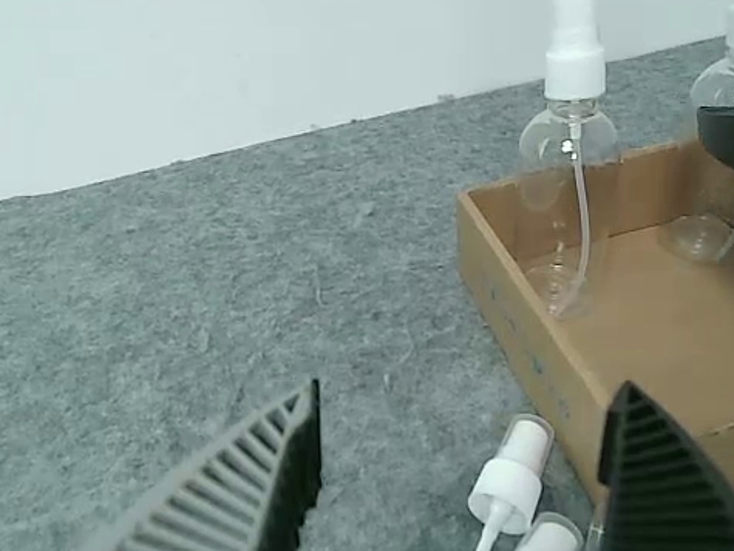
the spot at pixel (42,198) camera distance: 17.0 in
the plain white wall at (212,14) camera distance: 16.4 in
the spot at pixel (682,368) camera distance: 10.9 in
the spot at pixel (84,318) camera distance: 13.3 in
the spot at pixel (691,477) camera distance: 3.7 in
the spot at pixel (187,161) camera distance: 17.7 in
